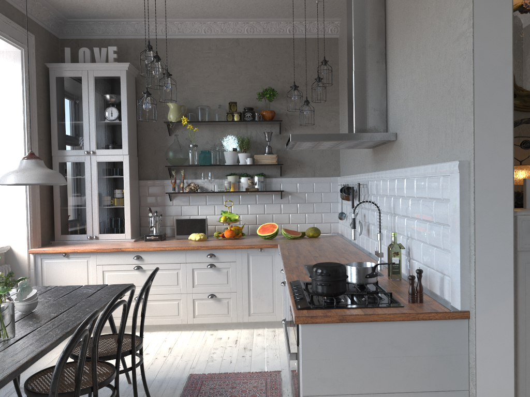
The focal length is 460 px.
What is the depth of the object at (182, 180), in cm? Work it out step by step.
Edges: (182, 170), (182, 192)
True size ≈ 25.4 cm
Size in the image = 192 - 170 = 22 px
Depth = focal length · true size / size in the image = 460 · 25.4 / 22 = 531.1 cm
